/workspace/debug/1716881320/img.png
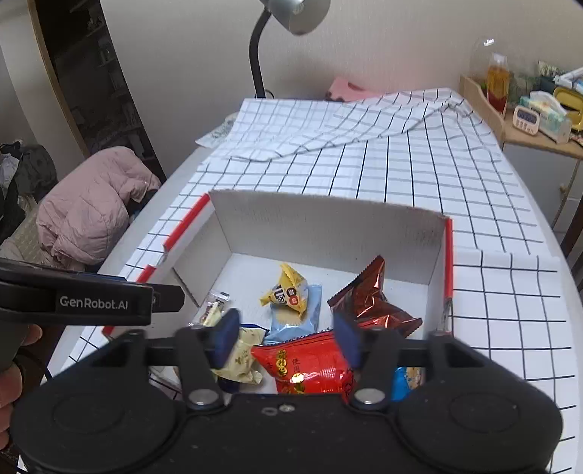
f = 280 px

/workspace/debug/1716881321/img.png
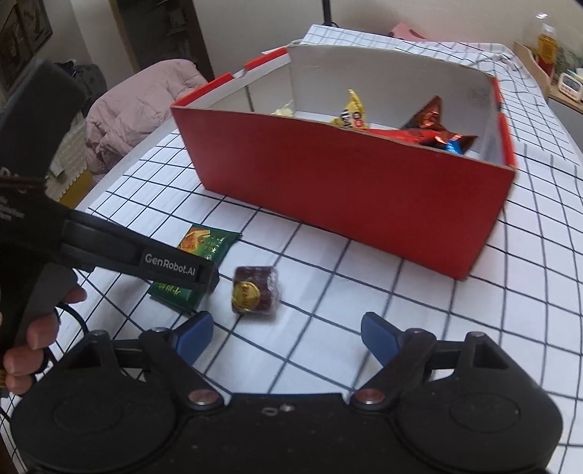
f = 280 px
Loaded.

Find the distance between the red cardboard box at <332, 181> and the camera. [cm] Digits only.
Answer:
19.0
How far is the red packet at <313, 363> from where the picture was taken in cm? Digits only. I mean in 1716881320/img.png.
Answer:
19.8
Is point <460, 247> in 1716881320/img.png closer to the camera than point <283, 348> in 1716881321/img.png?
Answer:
no
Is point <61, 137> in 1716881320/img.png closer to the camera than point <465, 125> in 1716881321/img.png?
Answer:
no
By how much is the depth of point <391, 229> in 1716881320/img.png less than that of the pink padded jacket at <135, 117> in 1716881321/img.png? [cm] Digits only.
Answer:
53.9
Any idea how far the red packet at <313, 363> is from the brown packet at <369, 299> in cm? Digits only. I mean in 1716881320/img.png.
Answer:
8.2
